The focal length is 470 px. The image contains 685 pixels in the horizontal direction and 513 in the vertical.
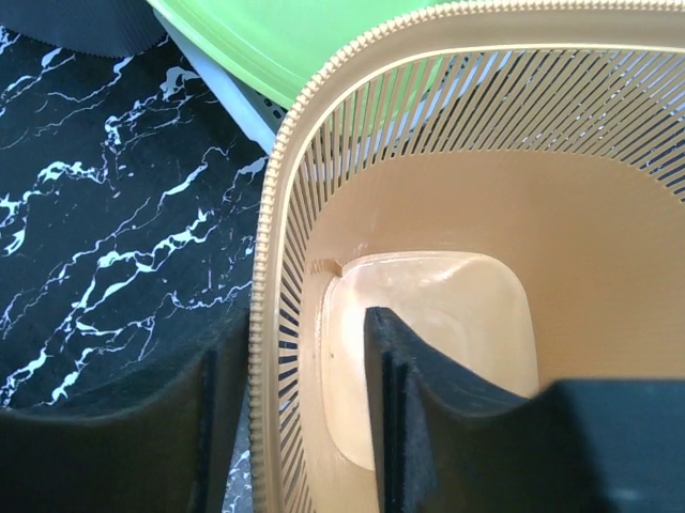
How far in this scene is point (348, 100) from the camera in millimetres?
164

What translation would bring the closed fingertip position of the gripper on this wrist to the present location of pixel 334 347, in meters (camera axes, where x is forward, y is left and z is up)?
(0.266, -0.004, -0.063)

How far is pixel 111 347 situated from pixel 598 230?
1.319 ft

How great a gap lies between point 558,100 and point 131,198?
38.0cm

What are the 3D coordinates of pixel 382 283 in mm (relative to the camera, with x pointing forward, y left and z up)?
(425, -36, -25)

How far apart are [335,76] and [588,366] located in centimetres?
30.5

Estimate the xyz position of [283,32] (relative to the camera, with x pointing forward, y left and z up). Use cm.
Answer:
(42.2, 5.4, 20.4)

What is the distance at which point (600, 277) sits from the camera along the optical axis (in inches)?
12.84

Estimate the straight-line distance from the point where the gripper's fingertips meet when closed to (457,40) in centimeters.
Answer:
10.8

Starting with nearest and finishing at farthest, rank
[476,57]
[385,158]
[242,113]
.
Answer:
[476,57]
[385,158]
[242,113]

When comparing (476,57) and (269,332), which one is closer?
(269,332)

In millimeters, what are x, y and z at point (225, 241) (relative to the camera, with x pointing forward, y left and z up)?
(438, 111, 15)

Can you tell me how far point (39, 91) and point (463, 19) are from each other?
467mm

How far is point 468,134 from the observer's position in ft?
0.751

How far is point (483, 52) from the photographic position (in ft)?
0.554

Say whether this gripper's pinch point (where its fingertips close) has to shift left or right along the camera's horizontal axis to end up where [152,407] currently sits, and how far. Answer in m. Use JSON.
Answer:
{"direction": "left", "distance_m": 0.018}

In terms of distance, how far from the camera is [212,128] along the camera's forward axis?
461 mm

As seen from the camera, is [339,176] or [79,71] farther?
[79,71]

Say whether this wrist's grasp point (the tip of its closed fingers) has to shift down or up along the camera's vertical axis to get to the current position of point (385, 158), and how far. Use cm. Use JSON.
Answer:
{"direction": "up", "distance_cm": 6.7}

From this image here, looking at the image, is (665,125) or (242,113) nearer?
(665,125)

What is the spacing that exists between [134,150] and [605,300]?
0.431 meters

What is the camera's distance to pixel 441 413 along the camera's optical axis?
7.1cm

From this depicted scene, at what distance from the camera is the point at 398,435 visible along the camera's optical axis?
0.352ft

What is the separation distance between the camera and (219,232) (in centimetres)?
44.0

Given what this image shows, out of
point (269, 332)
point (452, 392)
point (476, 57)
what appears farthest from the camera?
point (476, 57)

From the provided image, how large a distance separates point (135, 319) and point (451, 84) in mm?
351

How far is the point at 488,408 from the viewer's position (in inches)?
2.66
